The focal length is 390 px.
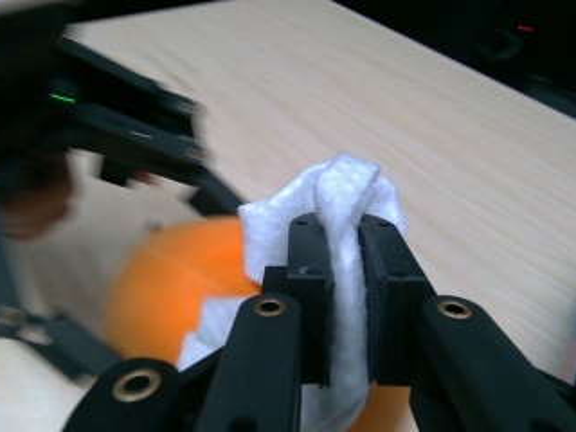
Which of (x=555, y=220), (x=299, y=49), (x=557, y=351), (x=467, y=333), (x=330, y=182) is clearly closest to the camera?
(x=467, y=333)

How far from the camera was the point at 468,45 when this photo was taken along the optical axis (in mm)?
1489

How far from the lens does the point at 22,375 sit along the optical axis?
0.645 feet

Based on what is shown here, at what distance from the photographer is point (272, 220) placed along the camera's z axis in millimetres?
104

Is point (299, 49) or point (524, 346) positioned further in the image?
point (299, 49)

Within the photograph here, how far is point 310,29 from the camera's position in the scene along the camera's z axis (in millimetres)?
539

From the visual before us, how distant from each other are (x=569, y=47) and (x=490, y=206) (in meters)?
1.94

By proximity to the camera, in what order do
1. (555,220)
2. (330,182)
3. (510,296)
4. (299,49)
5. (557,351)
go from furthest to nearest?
1. (299,49)
2. (555,220)
3. (510,296)
4. (557,351)
5. (330,182)

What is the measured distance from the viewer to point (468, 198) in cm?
32.1

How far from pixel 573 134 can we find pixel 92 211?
1.558 feet

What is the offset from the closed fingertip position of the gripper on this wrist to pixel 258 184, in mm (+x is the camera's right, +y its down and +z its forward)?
(-35, -31, 195)

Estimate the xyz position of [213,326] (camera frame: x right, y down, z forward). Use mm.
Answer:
(-18, 28, 98)

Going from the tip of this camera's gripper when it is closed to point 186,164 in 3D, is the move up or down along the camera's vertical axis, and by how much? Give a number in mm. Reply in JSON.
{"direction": "up", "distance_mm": 27}

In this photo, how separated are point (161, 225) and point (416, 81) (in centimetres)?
34.8

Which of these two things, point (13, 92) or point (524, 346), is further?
point (524, 346)

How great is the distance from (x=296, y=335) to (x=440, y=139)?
36.2 centimetres

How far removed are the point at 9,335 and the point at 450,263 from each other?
0.25 metres

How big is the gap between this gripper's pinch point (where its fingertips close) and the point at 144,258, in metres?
0.06

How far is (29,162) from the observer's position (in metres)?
0.14

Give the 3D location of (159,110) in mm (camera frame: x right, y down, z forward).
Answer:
(-53, -43, 162)

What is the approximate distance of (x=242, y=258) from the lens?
112 millimetres

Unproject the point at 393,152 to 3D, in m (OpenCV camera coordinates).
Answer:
(0.097, -0.059, 0.356)

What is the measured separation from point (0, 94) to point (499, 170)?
365mm

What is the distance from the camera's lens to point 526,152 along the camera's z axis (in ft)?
1.24

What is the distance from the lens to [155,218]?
0.904 feet

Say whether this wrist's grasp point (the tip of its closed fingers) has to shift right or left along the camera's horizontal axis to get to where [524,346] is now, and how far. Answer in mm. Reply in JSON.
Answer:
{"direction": "right", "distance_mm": 131}

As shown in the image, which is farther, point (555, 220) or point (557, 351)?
point (555, 220)
